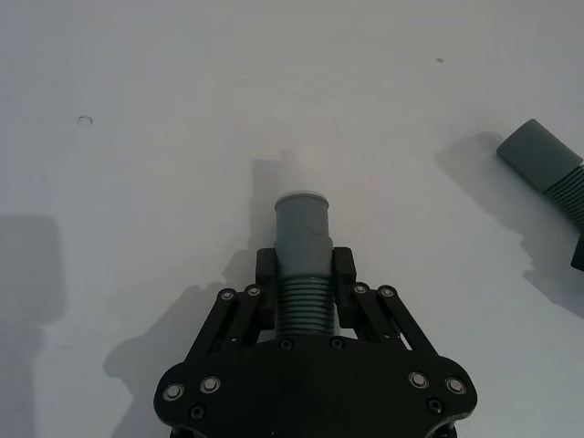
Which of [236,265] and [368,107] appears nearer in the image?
[236,265]

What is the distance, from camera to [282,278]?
0.499 feet

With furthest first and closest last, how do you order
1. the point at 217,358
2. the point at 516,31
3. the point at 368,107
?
1. the point at 516,31
2. the point at 368,107
3. the point at 217,358

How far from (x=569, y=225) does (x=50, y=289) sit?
0.283 m

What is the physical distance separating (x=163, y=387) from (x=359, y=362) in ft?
0.182

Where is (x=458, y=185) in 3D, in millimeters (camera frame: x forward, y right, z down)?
(212, 99, -20)

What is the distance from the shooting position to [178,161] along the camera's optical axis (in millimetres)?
167

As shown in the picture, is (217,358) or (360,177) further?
(360,177)

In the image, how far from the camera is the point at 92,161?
15.5 centimetres

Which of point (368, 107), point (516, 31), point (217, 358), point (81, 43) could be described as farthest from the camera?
point (516, 31)

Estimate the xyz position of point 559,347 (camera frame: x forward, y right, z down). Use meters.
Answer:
(0.184, 0.139, 0.066)

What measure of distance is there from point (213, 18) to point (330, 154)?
0.370ft

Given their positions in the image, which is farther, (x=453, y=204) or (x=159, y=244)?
(x=453, y=204)

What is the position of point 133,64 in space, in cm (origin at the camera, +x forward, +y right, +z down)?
(18.4, -8.1, -8.0)

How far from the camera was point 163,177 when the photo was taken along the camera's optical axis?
0.529 feet

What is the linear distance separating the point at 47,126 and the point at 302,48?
14.9cm

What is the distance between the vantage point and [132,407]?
12.2cm

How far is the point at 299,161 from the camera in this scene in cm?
18.6

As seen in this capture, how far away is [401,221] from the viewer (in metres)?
0.188

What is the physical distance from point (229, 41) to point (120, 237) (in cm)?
13.4

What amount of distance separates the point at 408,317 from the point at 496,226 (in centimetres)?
11.1

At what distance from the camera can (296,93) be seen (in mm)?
206

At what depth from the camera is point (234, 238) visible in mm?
159
